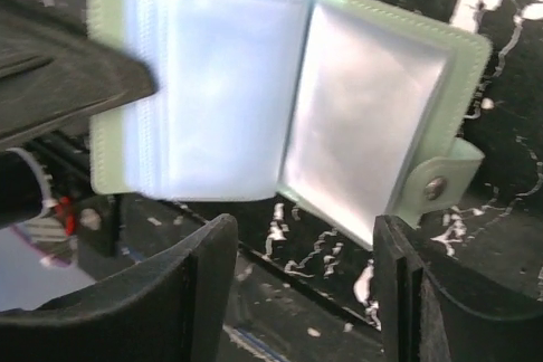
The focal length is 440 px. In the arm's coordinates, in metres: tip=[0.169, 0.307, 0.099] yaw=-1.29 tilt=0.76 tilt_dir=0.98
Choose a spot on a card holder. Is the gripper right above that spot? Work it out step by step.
Card holder: at (295, 91)
Where the gripper would land: (358, 186)
Error right in the image ≈ -0.033 m
Error up in the image ≈ 0.037 m
Image right, in the arm's axes = (cos(yaw), sin(yaw)) = (cos(-1.29), sin(-1.29)) = (0.277, -0.961)
Image up, in the arm's axes = (-sin(yaw), cos(yaw)) = (0.961, 0.277)
Move = error right × image right + error up × image up = -0.033 × (0.277, -0.961) + 0.037 × (0.961, 0.277) = (0.026, 0.042) m
Target = tip + move = (0.169, 0.307) + (0.026, 0.042) = (0.195, 0.349) m
Length of the move = √(0.026² + 0.042²) = 0.049 m
Lined up (within 0.02 m)? 0.049 ≥ 0.02, so no
